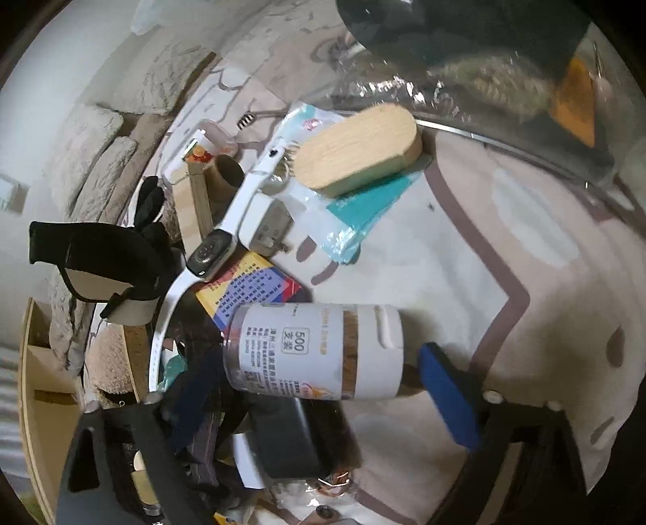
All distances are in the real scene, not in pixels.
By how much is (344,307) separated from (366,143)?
4.04 inches

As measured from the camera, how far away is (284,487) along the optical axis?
0.143 metres

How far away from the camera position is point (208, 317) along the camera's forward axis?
0.165 meters

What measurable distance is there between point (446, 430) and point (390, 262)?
0.339 feet

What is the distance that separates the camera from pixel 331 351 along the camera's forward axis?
98 mm

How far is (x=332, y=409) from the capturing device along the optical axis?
14.0 centimetres

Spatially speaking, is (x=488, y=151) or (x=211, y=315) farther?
(x=211, y=315)

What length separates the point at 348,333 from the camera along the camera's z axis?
10.1cm

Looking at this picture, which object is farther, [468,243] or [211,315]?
[211,315]

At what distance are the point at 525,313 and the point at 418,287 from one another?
6.4 cm

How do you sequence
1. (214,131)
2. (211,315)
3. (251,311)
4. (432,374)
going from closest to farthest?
(432,374)
(251,311)
(211,315)
(214,131)

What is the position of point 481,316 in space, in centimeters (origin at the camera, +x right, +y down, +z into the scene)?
(8.4, 2.0, 10.8)

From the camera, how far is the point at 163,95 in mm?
458

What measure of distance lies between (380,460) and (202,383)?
113mm

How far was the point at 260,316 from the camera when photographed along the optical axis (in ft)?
0.358

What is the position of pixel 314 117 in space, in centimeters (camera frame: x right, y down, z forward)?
(-0.5, -14.2, 18.8)

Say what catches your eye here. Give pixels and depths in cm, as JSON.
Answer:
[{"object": "bed", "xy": [464, 258], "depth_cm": 11.9}, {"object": "charger", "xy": [265, 225], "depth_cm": 18.4}, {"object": "white jar", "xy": [315, 351], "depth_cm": 9.8}, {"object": "white watch", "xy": [210, 250], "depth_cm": 18.3}, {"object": "wooden brush", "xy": [359, 149], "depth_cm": 14.1}]

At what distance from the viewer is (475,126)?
0.118m
